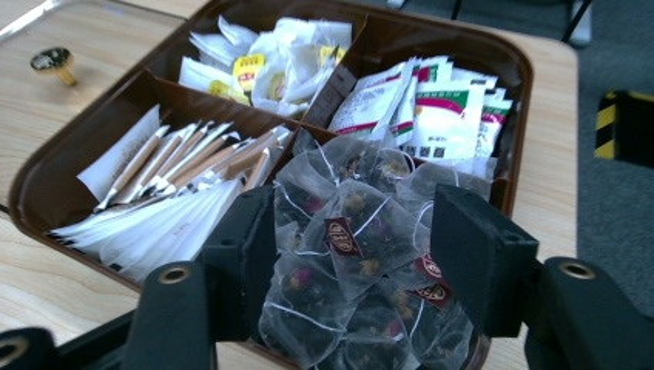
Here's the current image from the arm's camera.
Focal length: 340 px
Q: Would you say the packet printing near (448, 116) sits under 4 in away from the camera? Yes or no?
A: No.
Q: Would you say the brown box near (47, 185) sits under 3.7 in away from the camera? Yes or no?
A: No.
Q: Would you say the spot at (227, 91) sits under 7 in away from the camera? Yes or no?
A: No.
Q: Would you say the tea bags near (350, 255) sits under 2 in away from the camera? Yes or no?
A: No.
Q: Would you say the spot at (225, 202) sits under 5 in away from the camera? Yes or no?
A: No.
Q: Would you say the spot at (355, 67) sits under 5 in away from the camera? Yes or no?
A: No.
